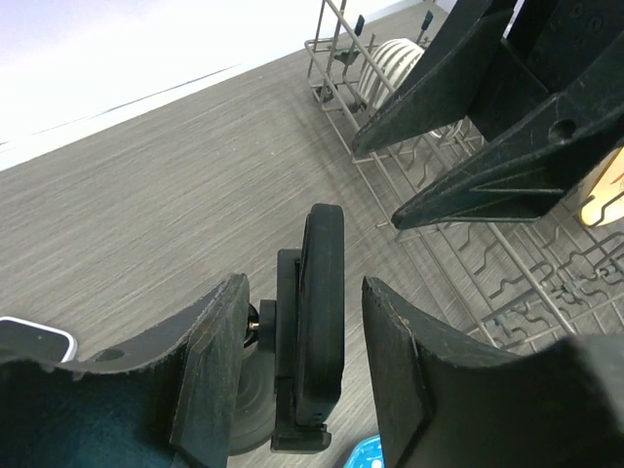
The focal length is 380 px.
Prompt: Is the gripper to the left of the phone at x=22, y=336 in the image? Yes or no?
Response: No

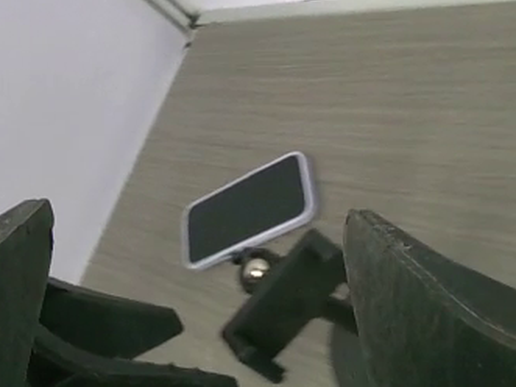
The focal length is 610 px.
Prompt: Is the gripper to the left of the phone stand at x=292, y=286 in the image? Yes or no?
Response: Yes

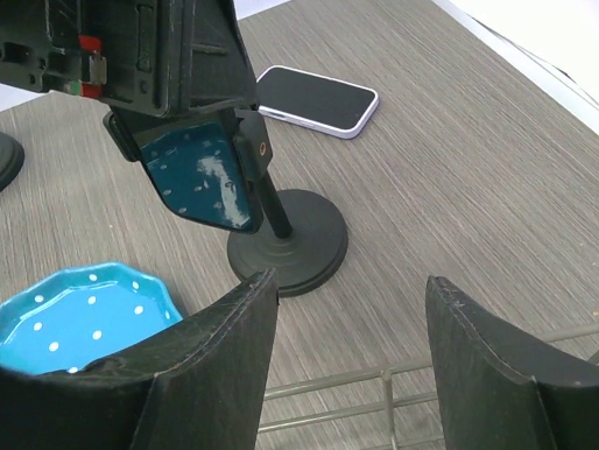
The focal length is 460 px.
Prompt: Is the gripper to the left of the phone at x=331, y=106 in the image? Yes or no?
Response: No

